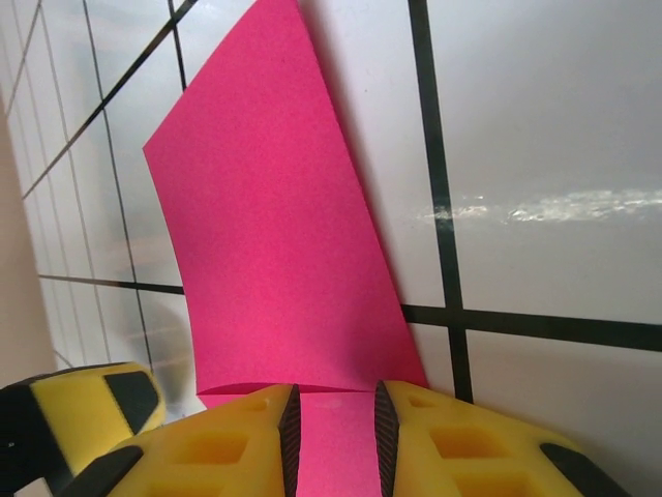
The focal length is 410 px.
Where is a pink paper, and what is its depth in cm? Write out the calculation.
Location: (293, 299)
Edge pixels: (204, 67), (314, 390)
Apparent span = √((314 - 204)² + (390 - 67)²) = 341 px
Physical span ≈ 10.2 cm
Depth = focal length · physical span / apparent span = 410 · 10.2 / 341 = 12.3 cm
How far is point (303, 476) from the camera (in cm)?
12.2
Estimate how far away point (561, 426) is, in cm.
6.9
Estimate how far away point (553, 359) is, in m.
0.068
